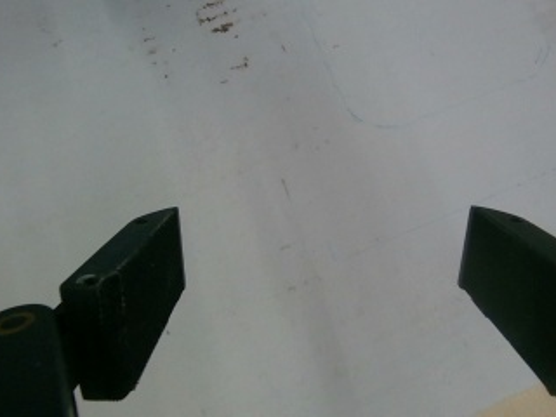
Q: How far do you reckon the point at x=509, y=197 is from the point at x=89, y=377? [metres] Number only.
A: 0.282
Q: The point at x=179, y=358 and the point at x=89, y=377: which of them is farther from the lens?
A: point at x=179, y=358
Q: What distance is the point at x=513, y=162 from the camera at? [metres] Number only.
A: 0.269
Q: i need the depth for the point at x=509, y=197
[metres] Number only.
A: 0.264
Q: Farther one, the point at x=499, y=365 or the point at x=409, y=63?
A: point at x=409, y=63
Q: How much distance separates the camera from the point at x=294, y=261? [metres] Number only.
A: 0.249
